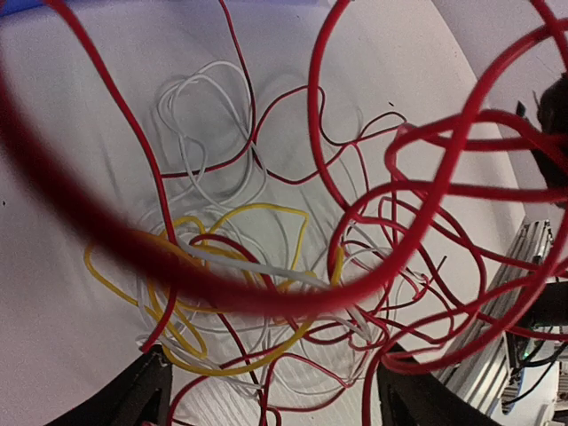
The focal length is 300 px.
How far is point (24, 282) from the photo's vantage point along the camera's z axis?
98 millimetres

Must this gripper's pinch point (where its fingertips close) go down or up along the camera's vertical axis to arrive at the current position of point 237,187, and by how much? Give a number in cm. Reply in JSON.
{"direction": "up", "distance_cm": 6.4}

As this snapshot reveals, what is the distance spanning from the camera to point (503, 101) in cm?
39.7

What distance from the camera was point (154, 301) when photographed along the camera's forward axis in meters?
0.125

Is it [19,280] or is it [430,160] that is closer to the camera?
[19,280]

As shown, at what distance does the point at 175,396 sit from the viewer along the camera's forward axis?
0.390 ft

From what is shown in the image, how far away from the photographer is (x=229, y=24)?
0.575 ft

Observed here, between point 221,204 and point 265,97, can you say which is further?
point 265,97

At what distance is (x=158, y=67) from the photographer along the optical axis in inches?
5.78

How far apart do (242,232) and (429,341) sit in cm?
18.1

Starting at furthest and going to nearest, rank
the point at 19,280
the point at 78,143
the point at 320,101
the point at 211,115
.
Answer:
the point at 320,101 > the point at 211,115 > the point at 78,143 > the point at 19,280

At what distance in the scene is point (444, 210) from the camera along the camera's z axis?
0.795 ft

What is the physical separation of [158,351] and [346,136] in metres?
0.175

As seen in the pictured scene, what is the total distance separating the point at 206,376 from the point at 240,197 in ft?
0.303

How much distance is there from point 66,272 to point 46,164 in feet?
0.166

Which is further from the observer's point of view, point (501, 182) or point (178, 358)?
point (501, 182)

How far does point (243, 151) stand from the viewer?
0.162m

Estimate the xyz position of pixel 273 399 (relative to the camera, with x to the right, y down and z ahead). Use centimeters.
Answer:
(-0.1, 10.3, 14.1)

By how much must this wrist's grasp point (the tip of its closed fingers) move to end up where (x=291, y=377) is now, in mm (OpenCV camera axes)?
(9, 40, 56)

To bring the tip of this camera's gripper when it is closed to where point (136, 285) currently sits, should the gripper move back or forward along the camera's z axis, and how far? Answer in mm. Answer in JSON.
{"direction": "forward", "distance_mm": 30}

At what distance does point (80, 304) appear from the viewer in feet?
0.357

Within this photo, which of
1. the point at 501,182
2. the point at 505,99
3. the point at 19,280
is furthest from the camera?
the point at 505,99

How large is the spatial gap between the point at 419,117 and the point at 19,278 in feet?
1.051

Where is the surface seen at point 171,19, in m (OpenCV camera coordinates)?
(-0.065, -0.118, 0.156)

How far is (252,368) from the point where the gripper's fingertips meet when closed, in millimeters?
46

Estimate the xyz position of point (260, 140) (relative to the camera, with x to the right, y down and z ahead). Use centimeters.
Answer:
(-0.8, -3.9, 16.9)

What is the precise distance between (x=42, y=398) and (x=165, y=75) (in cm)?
17.5
